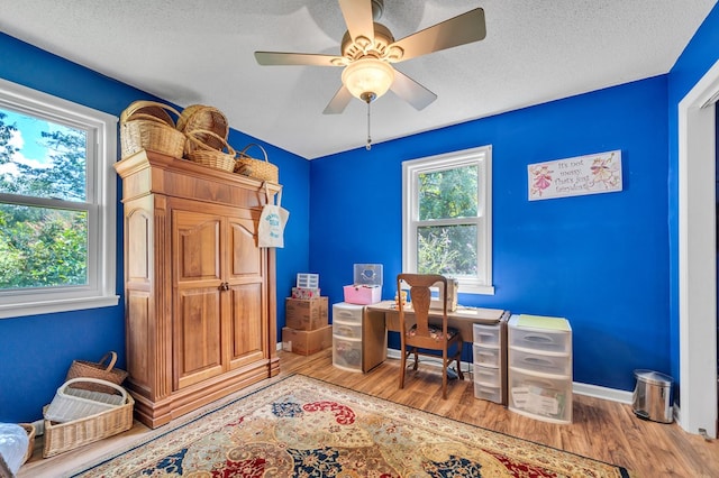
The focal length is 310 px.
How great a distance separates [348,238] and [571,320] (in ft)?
7.78

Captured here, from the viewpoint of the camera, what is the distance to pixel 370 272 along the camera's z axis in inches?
138

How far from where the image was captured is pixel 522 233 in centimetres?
275

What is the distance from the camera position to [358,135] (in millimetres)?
3381

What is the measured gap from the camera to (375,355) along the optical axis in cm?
312

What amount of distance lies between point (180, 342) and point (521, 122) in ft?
10.9

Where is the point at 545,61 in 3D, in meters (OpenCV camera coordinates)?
(1.26, -1.21, 2.09)

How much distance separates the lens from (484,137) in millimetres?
2959

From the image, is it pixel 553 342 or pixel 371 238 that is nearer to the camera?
pixel 553 342

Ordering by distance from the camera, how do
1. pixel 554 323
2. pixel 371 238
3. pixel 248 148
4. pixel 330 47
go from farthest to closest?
pixel 371 238, pixel 248 148, pixel 554 323, pixel 330 47

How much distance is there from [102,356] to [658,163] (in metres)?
4.27

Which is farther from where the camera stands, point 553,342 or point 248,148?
point 248,148

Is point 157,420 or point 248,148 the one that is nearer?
point 157,420

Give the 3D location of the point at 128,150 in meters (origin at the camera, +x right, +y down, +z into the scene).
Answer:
(-1.57, -0.60, 2.09)

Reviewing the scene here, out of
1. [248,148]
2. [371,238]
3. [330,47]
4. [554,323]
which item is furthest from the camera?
[371,238]

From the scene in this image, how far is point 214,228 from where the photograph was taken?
7.82 ft

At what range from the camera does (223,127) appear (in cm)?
257

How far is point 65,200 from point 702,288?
4166 millimetres

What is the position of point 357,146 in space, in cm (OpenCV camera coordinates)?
(-2, -113, 375)

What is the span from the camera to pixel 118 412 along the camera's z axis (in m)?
1.92

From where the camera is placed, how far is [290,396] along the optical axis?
2414mm

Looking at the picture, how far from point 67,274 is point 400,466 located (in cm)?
247

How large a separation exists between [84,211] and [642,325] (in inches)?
163
